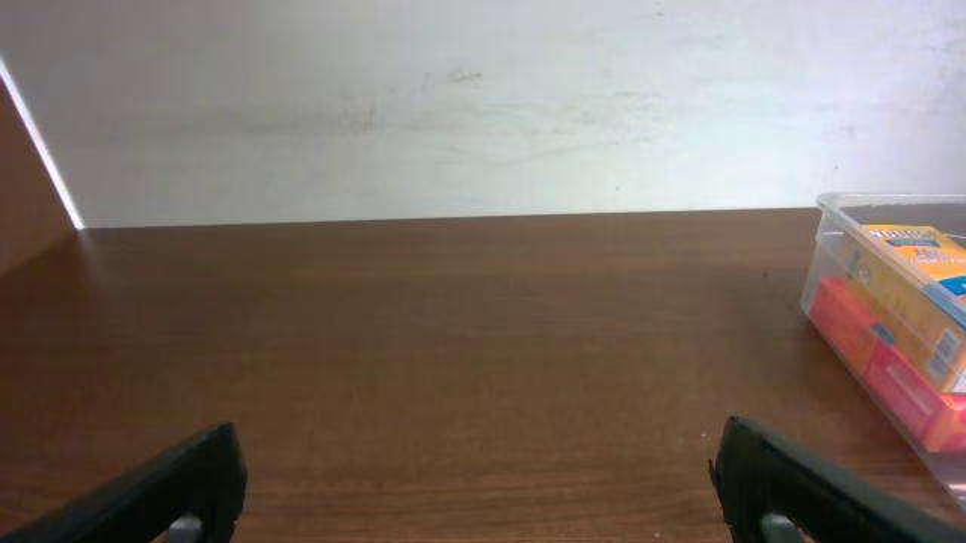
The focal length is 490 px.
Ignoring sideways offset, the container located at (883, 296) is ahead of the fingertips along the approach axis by 0.21 meters.
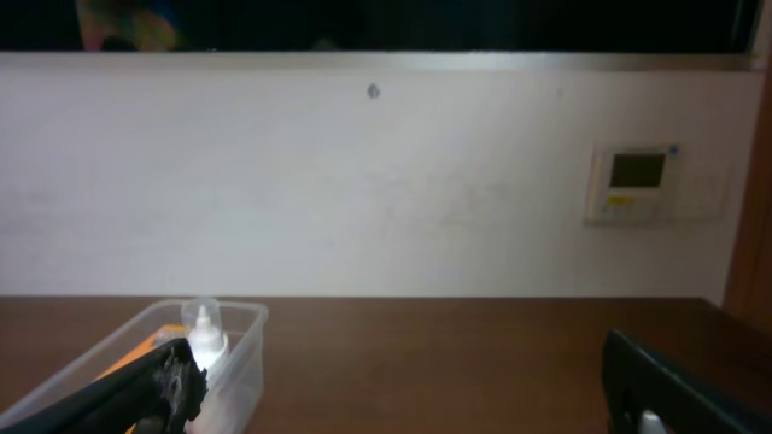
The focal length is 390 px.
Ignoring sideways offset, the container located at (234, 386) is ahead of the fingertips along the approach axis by 0.19 meters.
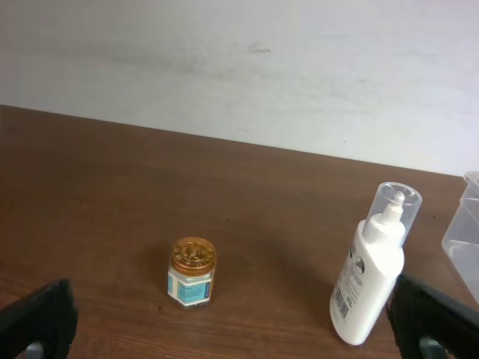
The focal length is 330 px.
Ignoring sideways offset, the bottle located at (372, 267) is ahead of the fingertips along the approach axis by 0.11 meters.
